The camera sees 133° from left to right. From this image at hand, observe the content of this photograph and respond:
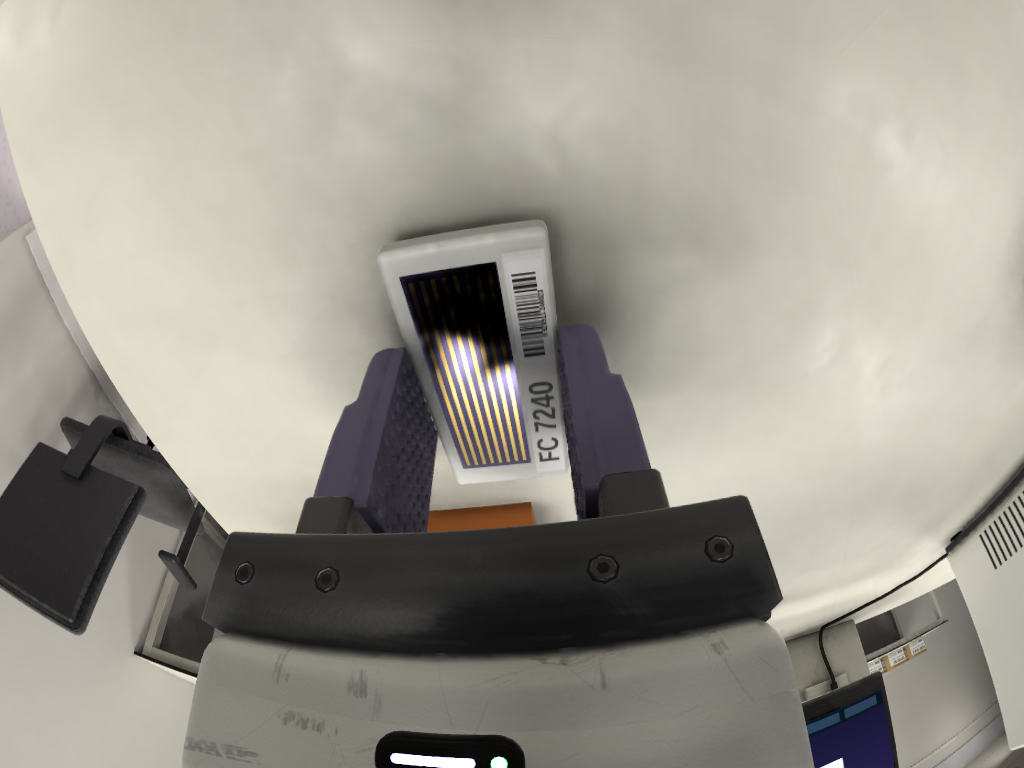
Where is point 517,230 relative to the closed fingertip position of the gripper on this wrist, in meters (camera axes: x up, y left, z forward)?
(0.036, -0.007, -0.033)

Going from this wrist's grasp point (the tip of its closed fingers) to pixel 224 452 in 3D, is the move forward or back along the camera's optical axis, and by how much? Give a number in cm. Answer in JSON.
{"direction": "forward", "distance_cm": 3.7}

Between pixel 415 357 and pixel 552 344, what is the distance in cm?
3.8

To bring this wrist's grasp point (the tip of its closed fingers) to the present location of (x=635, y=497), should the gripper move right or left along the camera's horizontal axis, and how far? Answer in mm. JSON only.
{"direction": "right", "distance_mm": 27}

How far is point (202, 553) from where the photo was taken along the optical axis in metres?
1.738

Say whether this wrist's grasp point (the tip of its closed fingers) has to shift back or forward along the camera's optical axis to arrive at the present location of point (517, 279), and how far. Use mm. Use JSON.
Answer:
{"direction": "back", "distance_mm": 26}

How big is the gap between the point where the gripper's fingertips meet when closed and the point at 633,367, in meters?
0.047

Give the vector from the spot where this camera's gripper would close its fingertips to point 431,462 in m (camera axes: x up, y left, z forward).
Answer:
(-0.023, 0.018, -0.001)

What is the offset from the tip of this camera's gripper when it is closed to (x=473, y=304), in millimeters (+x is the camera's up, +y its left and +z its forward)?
(21, 4, -22)

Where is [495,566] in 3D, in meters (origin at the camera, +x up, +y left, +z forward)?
(-0.027, 0.002, 0.062)

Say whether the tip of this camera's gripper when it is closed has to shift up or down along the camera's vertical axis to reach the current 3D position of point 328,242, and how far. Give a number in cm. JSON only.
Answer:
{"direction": "up", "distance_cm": 3.9}

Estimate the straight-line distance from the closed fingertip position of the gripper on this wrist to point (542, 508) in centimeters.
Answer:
8.8

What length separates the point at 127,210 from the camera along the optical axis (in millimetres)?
93

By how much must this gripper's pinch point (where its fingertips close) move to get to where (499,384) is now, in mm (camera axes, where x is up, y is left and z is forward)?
(1, -3, -4)

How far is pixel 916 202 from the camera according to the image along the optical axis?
0.310 ft

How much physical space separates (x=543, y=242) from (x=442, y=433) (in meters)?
0.071

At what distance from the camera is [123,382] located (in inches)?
5.49

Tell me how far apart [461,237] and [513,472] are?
88 millimetres

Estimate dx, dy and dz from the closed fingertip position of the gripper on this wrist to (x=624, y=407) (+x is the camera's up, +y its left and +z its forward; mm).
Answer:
(-4, -30, -41)

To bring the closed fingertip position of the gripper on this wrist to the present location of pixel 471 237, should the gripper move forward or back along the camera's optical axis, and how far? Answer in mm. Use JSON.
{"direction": "back", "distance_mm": 33}
